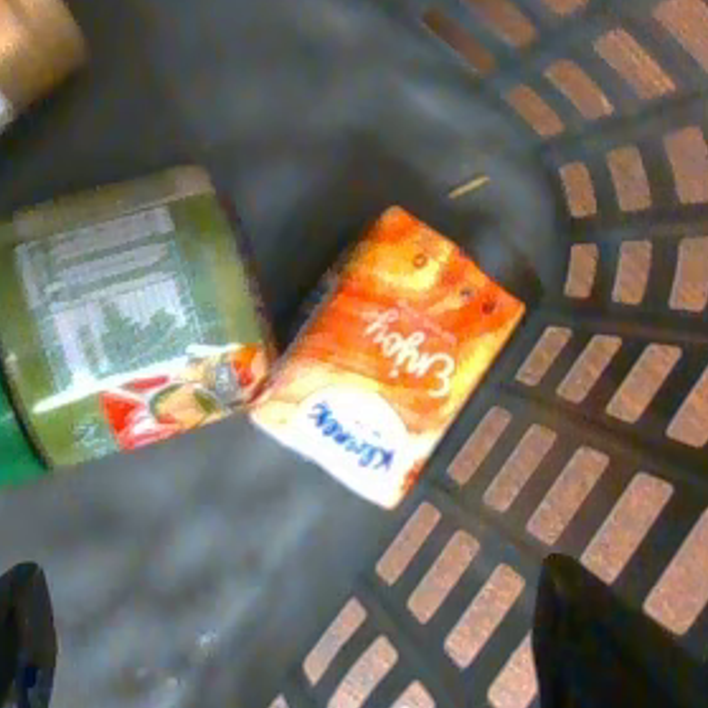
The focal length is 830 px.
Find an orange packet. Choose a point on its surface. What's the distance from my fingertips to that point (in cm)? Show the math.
Where the fingertips would meet: at (291, 605), depth ≈ 9.5 cm
Orange packet: at (412, 323), depth ≈ 24.3 cm
Ahead = object depth − fingertip depth = 24.3 − 9.5 = 14.8 cm
Right of the fingertips ≈ 3.4 cm
Down from the fingertips ≈ -3.1 cm
Straight-line distance = √(ahead² + right² + down²) = √(14.8² + 3.4² + (-3.1)²) = 15.5 cm
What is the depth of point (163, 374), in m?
0.19
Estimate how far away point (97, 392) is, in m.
0.19
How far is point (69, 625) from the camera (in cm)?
25.4
